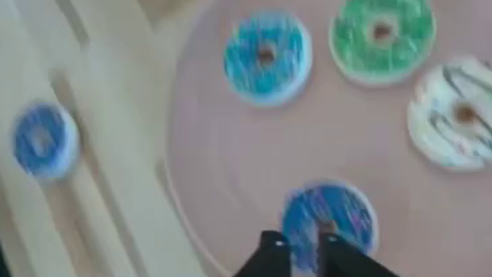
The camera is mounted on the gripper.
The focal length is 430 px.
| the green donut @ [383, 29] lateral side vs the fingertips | Right |
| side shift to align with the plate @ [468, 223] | Right 3 inches |
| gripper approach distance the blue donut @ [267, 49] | 5 inches |
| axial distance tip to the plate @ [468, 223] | 3 inches |
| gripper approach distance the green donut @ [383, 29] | 5 inches |
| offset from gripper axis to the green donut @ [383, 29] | Right 2 inches, up 2 inches |
